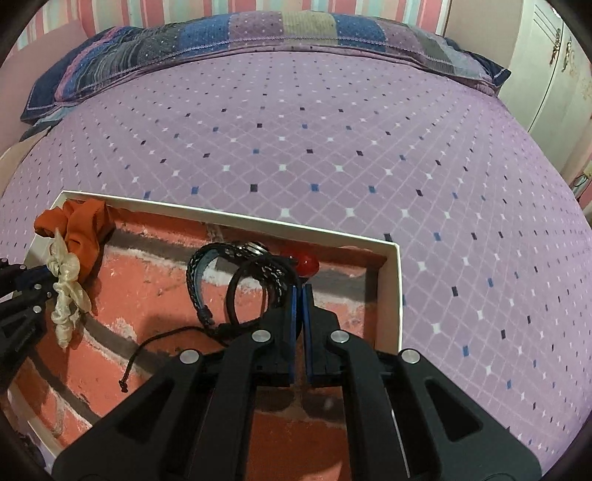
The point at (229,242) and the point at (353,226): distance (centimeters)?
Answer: Roughly 9.4 cm
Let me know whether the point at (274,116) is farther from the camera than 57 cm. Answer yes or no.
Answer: No
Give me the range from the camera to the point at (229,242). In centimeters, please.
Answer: Roughly 15.2 cm
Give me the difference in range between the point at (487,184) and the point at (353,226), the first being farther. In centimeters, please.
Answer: Roughly 4.6 cm
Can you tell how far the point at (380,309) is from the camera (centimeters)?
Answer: Roughly 13.3 cm
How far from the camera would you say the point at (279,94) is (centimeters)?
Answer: Roughly 30.3 cm
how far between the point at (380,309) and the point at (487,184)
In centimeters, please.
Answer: Roughly 25.4 cm
